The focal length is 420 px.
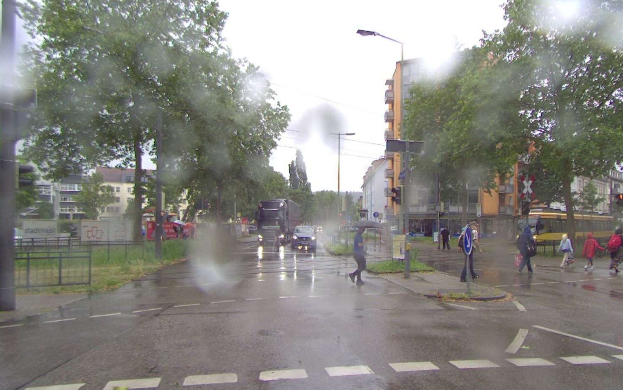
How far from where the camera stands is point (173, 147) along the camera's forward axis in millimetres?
26547

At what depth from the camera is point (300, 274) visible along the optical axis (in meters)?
29.9

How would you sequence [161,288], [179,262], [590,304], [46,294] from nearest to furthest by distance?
[590,304] < [46,294] < [161,288] < [179,262]

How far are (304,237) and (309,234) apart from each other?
16.6 inches

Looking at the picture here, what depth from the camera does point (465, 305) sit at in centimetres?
911

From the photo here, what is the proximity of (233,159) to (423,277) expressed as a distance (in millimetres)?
21771

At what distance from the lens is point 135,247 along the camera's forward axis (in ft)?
69.0

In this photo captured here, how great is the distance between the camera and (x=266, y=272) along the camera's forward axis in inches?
556

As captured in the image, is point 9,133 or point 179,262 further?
point 179,262

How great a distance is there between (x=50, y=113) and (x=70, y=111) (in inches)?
65.6

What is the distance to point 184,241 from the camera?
22.6m

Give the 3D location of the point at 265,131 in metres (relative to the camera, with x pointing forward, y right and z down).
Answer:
(34.98, -3.84, -4.99)

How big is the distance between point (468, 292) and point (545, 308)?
6.24 ft

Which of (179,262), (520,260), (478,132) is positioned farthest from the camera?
(478,132)

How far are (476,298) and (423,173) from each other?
36.8 metres

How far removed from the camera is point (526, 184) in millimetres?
23545

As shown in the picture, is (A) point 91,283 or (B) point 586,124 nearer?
(A) point 91,283

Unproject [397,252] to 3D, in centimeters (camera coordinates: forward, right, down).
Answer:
(1576, 325, 208)

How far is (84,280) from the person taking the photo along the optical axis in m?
11.1

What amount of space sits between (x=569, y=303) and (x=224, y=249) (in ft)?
103

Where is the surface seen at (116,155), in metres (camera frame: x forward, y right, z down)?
(27.63, -12.84, -2.43)

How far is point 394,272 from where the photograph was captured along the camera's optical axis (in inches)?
555

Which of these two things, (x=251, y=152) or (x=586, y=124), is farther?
(x=251, y=152)
